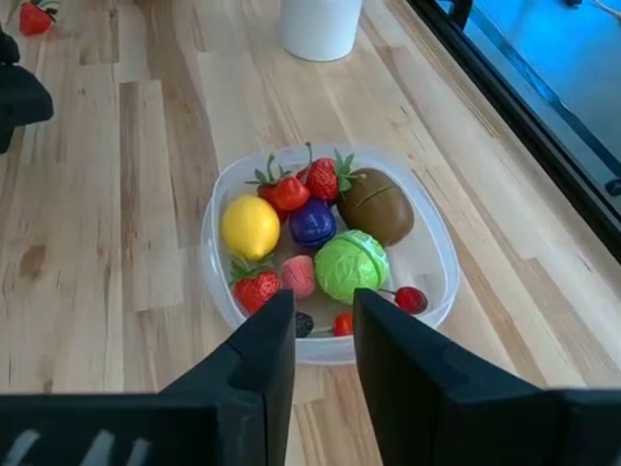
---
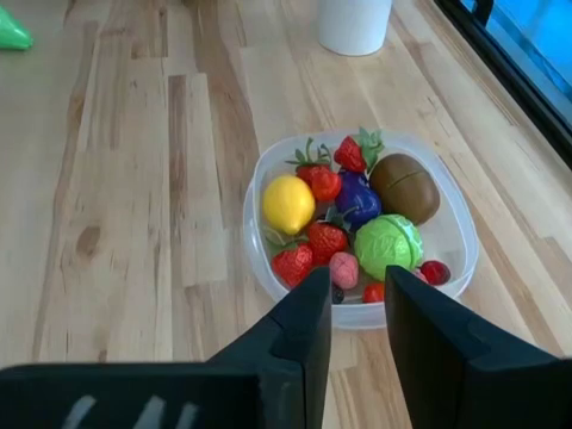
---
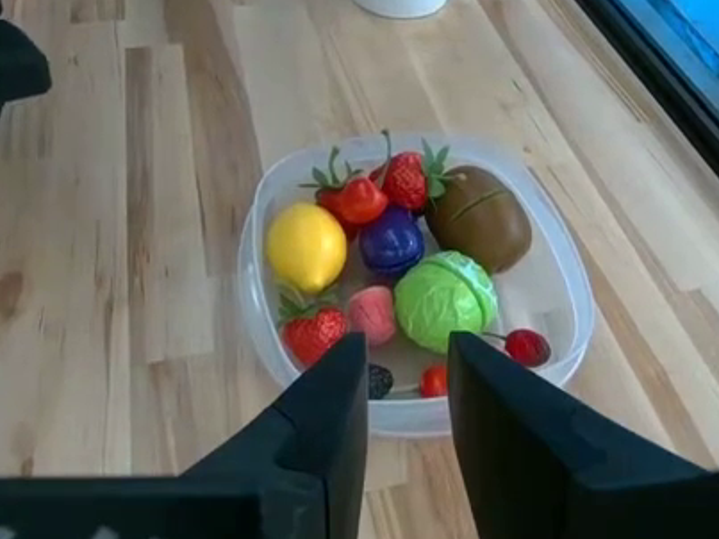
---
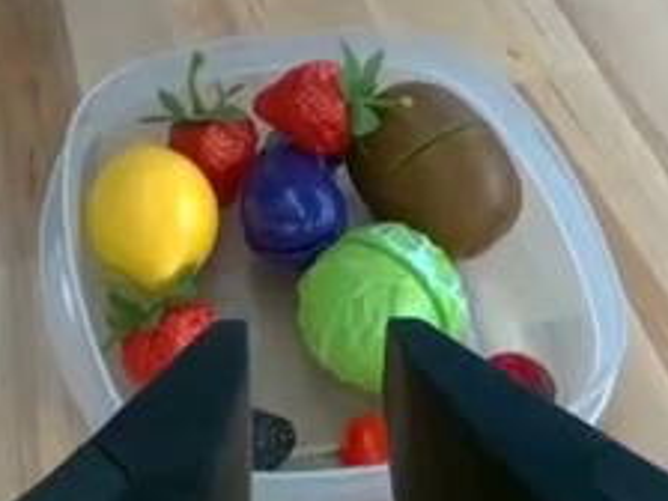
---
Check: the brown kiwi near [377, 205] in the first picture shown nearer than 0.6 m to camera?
yes

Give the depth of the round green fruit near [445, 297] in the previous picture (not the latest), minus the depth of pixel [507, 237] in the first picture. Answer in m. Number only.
-0.090

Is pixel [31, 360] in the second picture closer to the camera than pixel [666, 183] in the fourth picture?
yes

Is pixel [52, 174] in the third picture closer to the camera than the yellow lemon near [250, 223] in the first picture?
no

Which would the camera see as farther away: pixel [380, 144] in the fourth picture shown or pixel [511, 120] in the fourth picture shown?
pixel [511, 120] in the fourth picture shown

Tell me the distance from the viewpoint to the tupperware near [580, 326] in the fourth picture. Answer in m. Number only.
0.355

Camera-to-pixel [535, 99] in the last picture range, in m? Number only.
0.422

